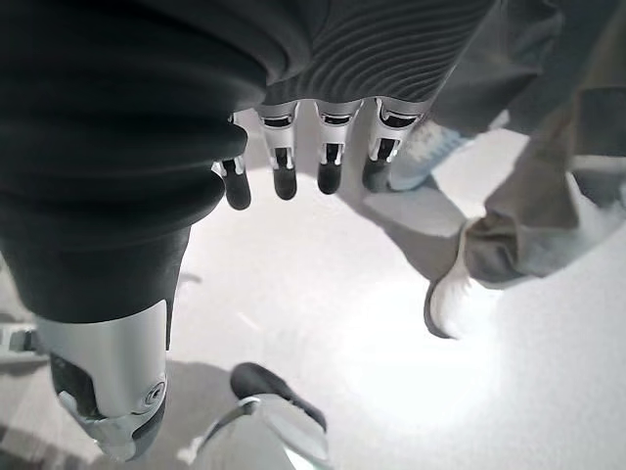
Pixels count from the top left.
Estimate the camera's range to point (221, 295). Report lengths in cm. Roughly is fine. Answer in JSON.
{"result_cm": 56}
Is it point (258, 374) or point (483, 155) that's closer to the camera? Answer in JSON.
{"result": "point (258, 374)"}
depth from camera for point (222, 376)
Report lengths in cm. Roughly is fine. Answer in JSON.
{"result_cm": 52}
